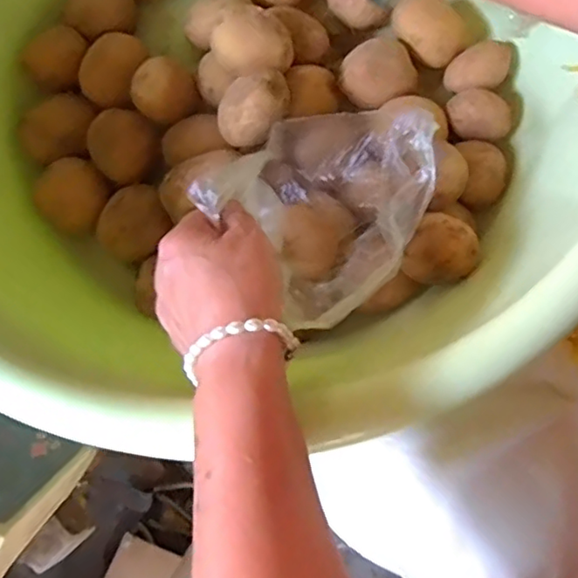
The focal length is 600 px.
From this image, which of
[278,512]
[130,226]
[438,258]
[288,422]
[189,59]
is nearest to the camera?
[278,512]

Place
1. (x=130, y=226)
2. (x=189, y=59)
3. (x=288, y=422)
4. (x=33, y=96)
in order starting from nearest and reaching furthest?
(x=288, y=422), (x=130, y=226), (x=33, y=96), (x=189, y=59)

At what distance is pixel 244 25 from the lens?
0.485m

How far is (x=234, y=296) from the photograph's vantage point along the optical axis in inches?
11.52

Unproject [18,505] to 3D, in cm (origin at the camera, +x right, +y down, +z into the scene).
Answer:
(-19.1, 15.3, 45.9)

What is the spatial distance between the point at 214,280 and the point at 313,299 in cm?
15.0

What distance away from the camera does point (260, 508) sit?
253 millimetres

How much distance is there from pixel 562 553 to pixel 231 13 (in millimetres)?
456

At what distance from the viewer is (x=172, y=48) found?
59.9 cm

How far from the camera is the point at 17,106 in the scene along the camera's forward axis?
52.5 centimetres

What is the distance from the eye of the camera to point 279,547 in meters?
0.249

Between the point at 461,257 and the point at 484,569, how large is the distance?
0.205 m

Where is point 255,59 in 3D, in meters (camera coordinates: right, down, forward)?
(-0.029, -0.195, 0.495)

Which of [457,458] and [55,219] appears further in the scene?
[55,219]

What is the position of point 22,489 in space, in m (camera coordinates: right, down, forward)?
(-0.192, 0.143, 0.464)

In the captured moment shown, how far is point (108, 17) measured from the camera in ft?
1.804

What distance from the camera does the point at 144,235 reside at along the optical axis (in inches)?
19.44

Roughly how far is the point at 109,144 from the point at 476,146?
316mm

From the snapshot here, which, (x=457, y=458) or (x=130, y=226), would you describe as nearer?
(x=457, y=458)

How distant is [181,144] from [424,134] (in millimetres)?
227

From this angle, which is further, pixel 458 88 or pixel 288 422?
pixel 458 88

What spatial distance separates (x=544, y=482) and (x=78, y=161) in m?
0.436

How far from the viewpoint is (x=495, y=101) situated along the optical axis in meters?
0.496
